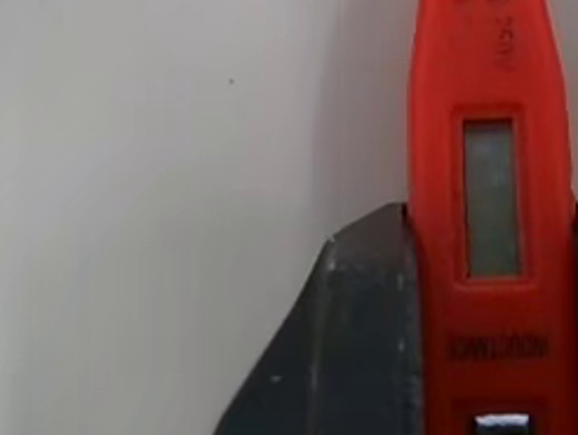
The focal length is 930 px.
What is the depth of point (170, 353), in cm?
9.8
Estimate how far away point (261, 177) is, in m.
0.103
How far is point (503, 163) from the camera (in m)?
0.090
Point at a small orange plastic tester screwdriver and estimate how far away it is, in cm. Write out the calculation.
Location: (492, 212)
Edge pixels: (413, 178), (570, 172)
Apparent size = √((570 - 413)² + (178 - 172)²) = 157 px
True size ≈ 1.5 cm
Depth = focal length × true size / apparent size = 930 × 1.5 / 157 = 8.9 cm
